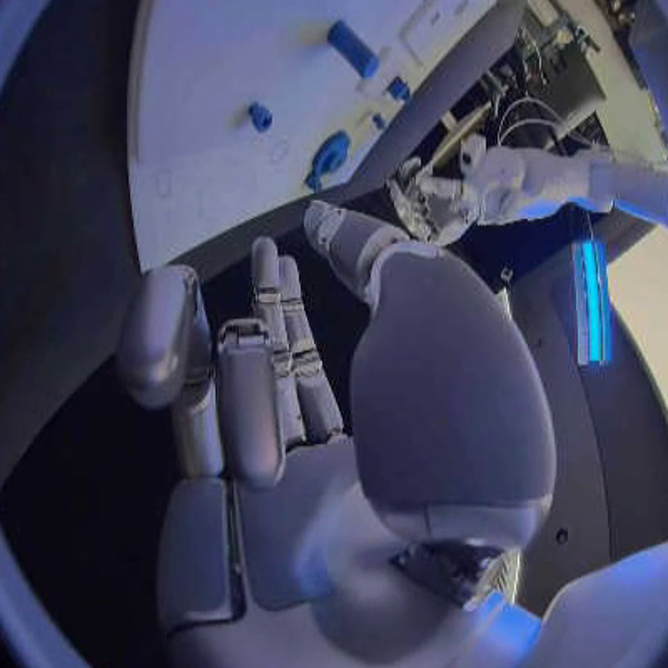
**the point at (329, 154) or the point at (224, 146) nearer to camera
(A) the point at (224, 146)
(B) the point at (329, 154)**
A

**What depth would a depth sensor at the camera report for the point at (316, 156)?
(A) 11.3 centimeters
(B) 24.8 centimeters**
B

**Which of the point at (399, 127) and the point at (318, 157) is at the greater distance from the camera?
(A) the point at (318, 157)
(B) the point at (399, 127)**
B

**Could you work out the distance between the point at (309, 174) and the point at (224, 146)?
(A) 9.7 centimeters
(B) 28.2 centimeters
(C) 16.5 centimeters**
C

**Depth of the point at (309, 174) from the viewer?
(A) 44.7 centimeters
(B) 17.5 centimeters
(C) 10.9 centimeters
(D) 27.9 centimeters**
D

**I need to know if the point at (446, 89) is closer than 20 centimeters to the camera.
(A) Yes
(B) No**
B

**Can you measure the point at (329, 154) to the point at (316, 156), in centimeters?**
1.9 centimeters

